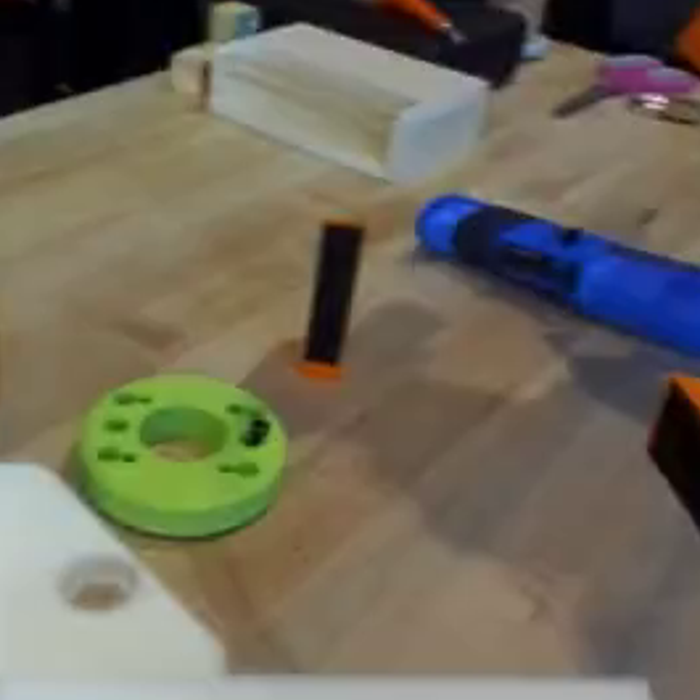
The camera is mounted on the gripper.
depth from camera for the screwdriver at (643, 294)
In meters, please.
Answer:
0.510
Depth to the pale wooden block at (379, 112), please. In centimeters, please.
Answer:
68.6
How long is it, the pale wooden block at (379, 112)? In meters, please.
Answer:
0.214
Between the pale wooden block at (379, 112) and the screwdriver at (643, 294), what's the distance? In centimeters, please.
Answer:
24.9
